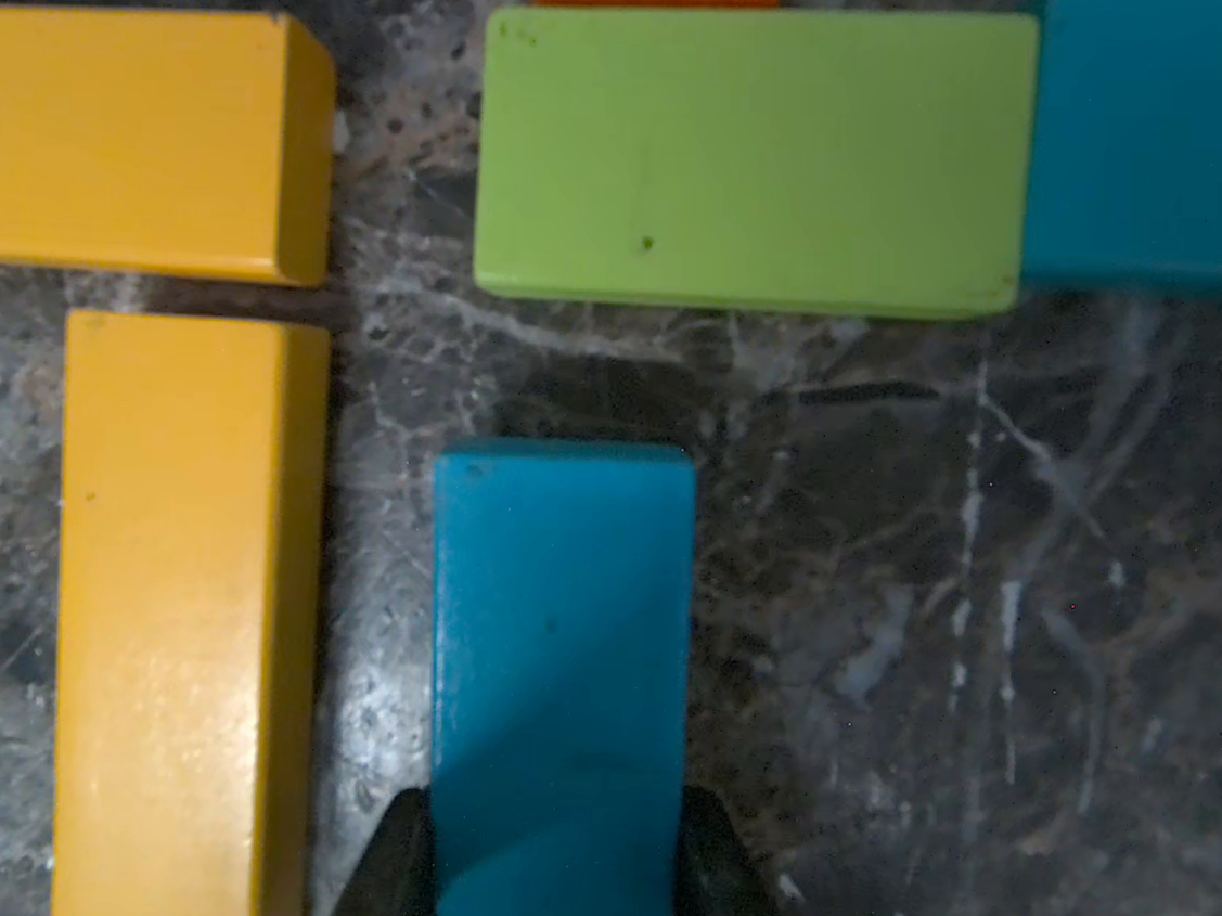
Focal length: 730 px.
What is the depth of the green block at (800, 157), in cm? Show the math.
Actual size ≈ 6.0 cm
Edges: (483, 140), (1025, 170)
Size in the image = √((1025 − 483)² + (170 − 140)²) = 543 px
Depth = focal length × actual size ÷ size in the image = 730 × 6.0 ÷ 543 = 8.1 cm
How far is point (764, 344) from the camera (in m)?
0.097
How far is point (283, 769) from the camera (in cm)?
9.7
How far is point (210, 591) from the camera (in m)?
0.091
